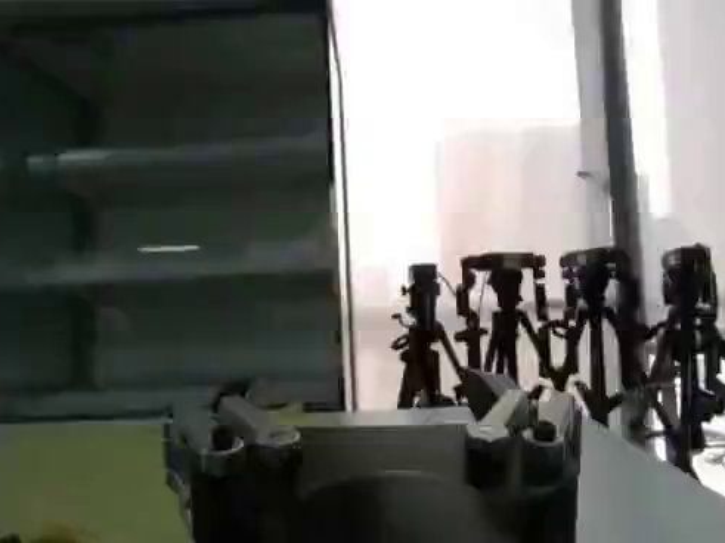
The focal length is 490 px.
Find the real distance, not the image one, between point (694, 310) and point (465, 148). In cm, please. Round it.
I get 95 cm.
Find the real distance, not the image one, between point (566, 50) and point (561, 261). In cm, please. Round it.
I get 89 cm.
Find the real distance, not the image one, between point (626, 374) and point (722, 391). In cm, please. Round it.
I get 25 cm.
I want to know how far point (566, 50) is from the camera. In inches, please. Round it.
Looks like 76 in.
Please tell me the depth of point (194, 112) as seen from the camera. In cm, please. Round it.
Roughly 175 cm.
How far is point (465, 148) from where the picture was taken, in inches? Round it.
75 in.
